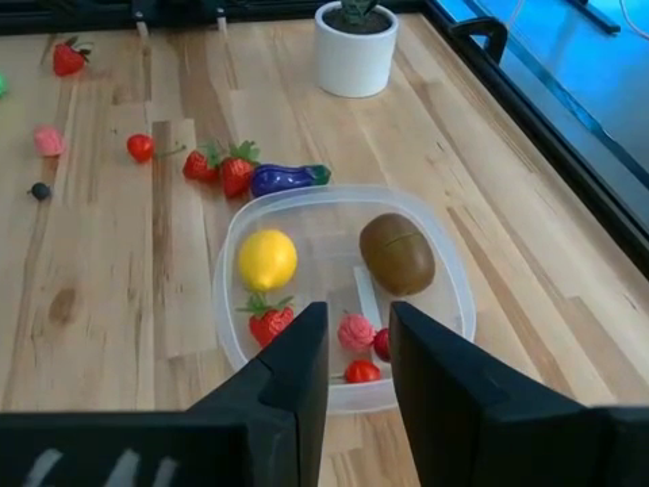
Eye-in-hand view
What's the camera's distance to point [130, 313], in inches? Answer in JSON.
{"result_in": 12.9}
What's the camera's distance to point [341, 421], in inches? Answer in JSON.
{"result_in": 11.3}
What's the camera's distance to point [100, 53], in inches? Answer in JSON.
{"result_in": 22.1}
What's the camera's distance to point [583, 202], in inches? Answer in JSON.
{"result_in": 17.5}
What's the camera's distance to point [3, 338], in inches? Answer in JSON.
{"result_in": 12.1}
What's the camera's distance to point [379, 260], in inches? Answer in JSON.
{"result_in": 13.0}
